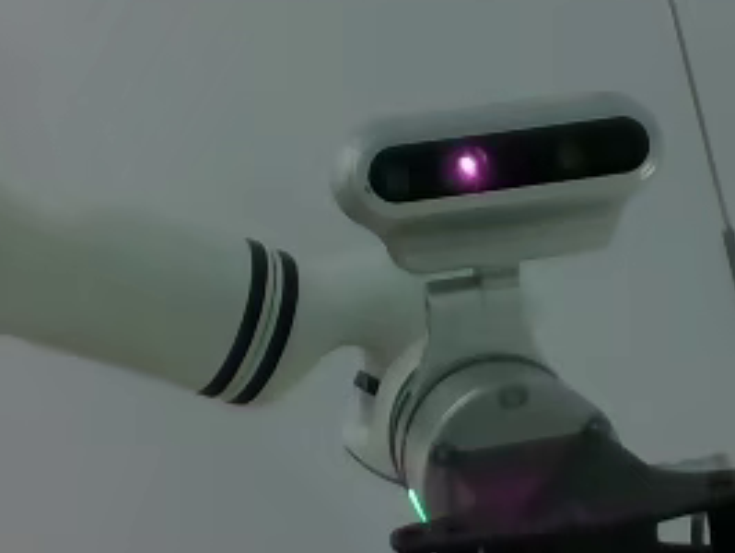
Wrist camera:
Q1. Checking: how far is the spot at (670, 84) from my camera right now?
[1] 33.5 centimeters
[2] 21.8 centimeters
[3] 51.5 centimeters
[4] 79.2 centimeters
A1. 4

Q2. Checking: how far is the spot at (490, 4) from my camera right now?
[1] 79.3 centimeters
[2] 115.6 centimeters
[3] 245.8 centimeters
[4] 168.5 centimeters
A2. 1

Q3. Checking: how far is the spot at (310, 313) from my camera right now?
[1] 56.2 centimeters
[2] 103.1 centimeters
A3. 1

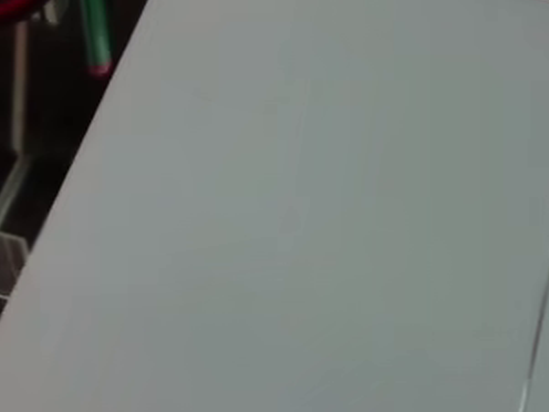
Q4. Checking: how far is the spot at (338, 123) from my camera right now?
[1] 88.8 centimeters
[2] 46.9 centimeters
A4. 1

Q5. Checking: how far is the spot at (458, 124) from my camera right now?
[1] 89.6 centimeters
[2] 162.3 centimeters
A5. 1

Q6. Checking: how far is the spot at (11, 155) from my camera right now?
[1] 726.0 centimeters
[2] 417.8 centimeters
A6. 2

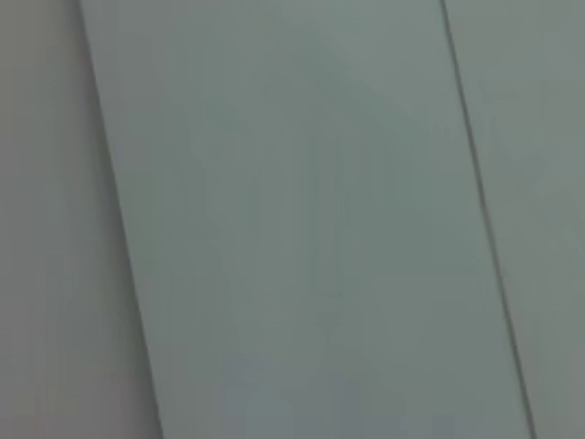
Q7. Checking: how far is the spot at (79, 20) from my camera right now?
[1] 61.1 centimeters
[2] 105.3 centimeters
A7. 2

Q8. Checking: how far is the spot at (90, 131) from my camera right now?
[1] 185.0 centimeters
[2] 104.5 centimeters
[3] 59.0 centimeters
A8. 2

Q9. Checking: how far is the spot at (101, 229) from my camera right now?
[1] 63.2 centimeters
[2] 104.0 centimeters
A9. 2

